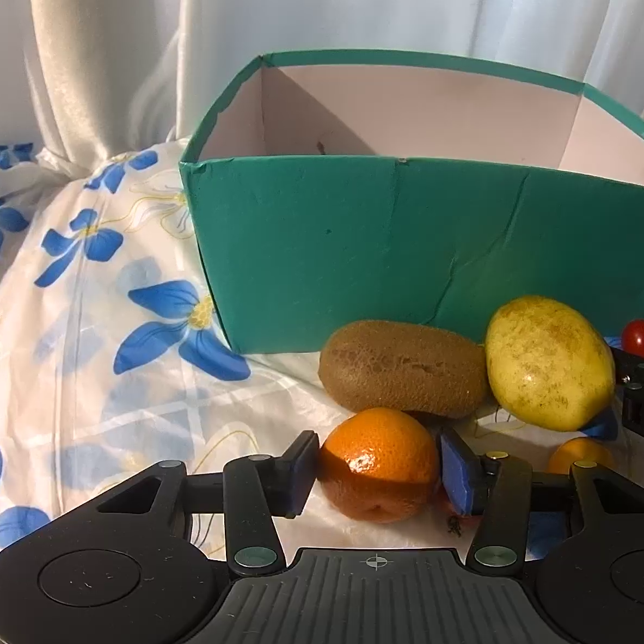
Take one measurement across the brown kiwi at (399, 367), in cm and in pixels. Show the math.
Real size ≈ 7.2 cm
Opposite edges: (320, 362), (486, 374)
Apparent size = √((486 − 320)² + (374 − 362)²) = 166 px
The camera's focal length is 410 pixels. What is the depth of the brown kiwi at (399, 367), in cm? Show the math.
Distance = focal length × real size / apparent size = 410 × 7.2 / 166 = 17.8 cm
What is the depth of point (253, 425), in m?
0.178
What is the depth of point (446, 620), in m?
0.047
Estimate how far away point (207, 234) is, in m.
0.143
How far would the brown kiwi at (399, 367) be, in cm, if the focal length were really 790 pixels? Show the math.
Distance = focal length × real size / apparent size = 790 × 7.2 / 166 = 34.3 cm
